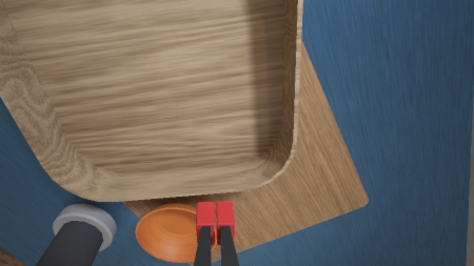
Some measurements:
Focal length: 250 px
### For this frame, decide whether the end effector is aligned with the bin at (x=140, y=59) to within 4cm. (Y/N)
N

### Should you shift left or right to be lined up with the bowl at (x=170, y=232)?
Left

### remaining fingertip advance to the bin at (x=140, y=59)?
17.7cm

### How much do the fingers need to go left or right to get in line with pixel (x=217, y=116)?
Right by 0.6cm

### Quick one: lateral offset from the jaws to pixel (x=235, y=133)?
Right by 2.8cm

### What forward advance puts the fingertips level with pixel (x=217, y=116)?
17.1cm

### Given the gripper's current pointing direction, how far ahead of the fingertips is the bowl at (x=170, y=232)?
16.1cm

